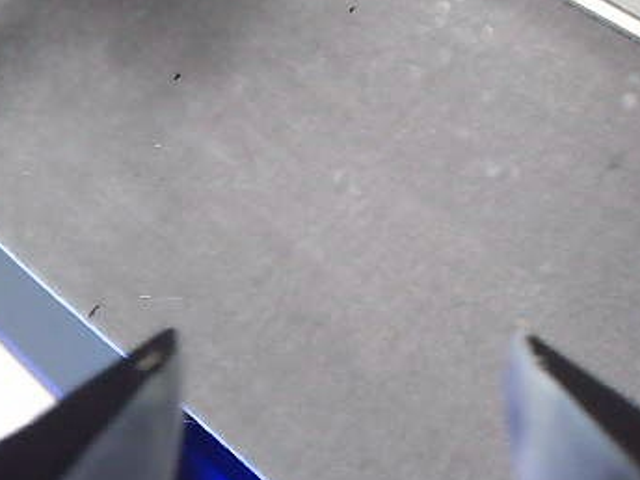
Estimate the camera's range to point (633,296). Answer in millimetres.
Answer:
approximately 446 mm
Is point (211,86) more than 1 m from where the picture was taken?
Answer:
no
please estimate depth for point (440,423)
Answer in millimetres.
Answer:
approximately 450 mm
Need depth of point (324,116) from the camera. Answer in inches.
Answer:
approximately 20.3 in
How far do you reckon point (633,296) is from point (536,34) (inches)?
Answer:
approximately 6.6 in
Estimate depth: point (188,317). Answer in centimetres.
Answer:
approximately 49.6 cm
